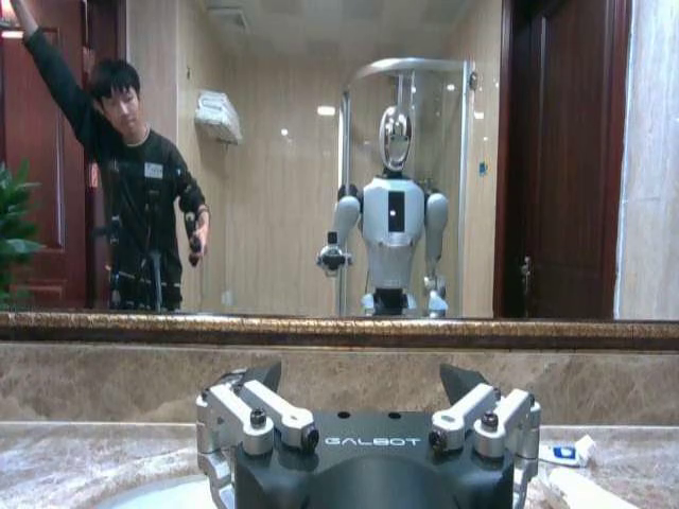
| the point at <240, 176> depth estimate | 2.87 m. |
| the point at <595, 192> depth | 1.33 m. |
| measured depth of the point at <446, 132> | 2.60 m. |
| the point at <158, 155> depth estimate | 1.55 m. |
| dist the point at <328, 90> to the point at <105, 136> | 1.82 m. |
| closest between the point at <328, 90> and the point at <105, 136> | The point at <105, 136>. |
| the point at <81, 224> depth estimate | 1.88 m. |
| real distance the point at <81, 224> to the point at <240, 176> | 1.21 m. |
